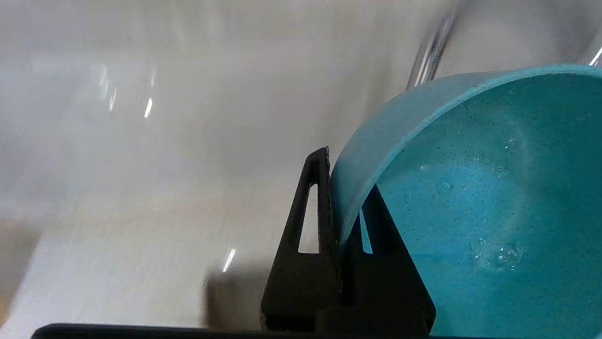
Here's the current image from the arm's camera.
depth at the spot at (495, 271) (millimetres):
164
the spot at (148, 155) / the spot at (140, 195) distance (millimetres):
65
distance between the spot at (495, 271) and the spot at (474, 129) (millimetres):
78
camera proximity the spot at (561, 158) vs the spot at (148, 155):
spot at (561, 158)
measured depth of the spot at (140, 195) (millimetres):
463
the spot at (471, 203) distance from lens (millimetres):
165
